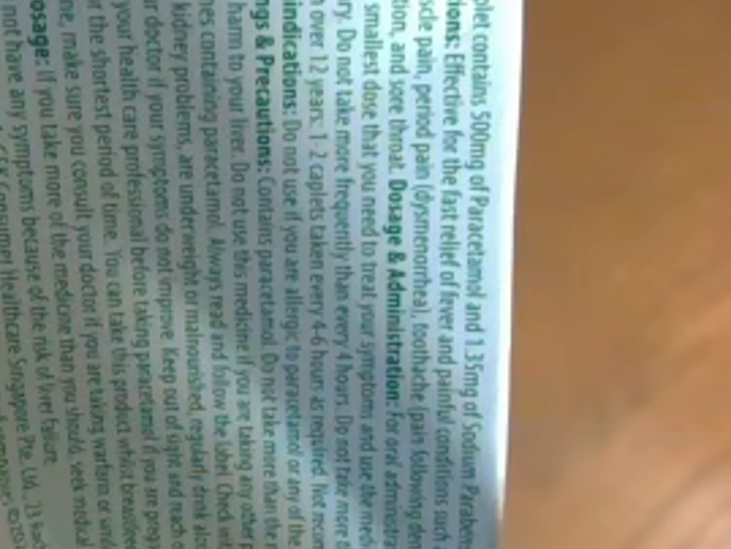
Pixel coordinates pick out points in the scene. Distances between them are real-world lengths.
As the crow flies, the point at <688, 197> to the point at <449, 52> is 31.0cm.
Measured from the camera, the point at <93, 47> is 6.4cm away.
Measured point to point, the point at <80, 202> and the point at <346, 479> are 3.2cm apart.
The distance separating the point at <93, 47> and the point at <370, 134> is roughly 2.2cm.
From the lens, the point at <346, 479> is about 7.4cm away.
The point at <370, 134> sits 6.8cm from the camera.
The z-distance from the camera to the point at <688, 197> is 35.6cm.
